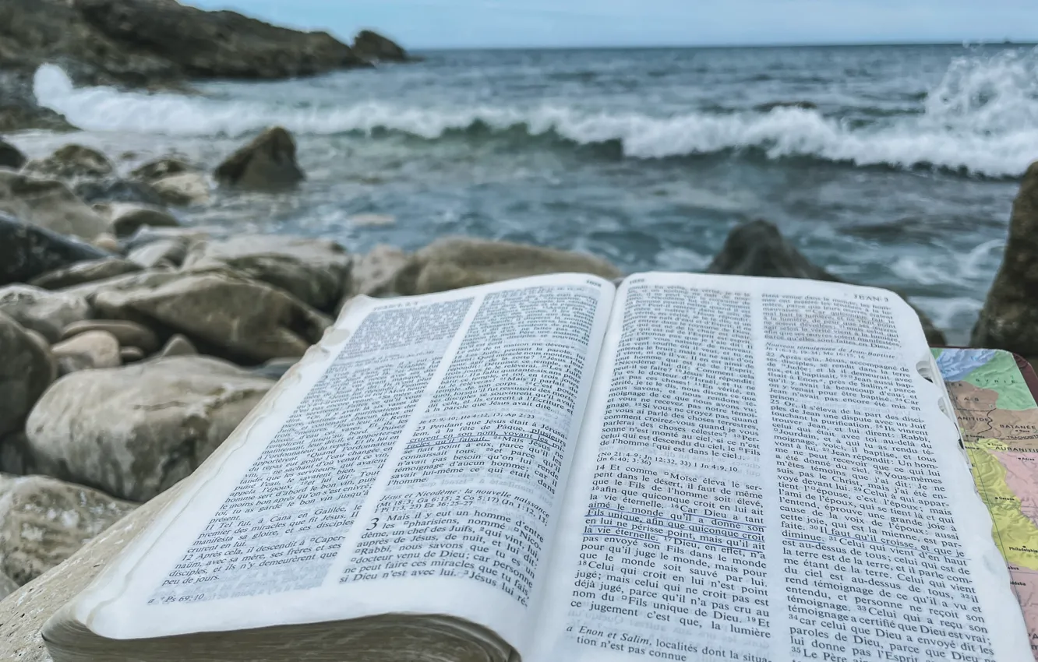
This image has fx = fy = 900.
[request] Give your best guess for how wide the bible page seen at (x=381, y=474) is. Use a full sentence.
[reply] From the image, the width of the bible page seen at (x=381, y=474) is estimated at 11.1 cm.
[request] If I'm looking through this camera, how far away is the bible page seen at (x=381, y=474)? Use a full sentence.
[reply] The bible page seen at (x=381, y=474) appears at a camera distance of 29.8 cm.
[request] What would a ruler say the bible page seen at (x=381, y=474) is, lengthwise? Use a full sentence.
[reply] The span of the bible page seen at (x=381, y=474) along its longest direction is 20.0 cm.
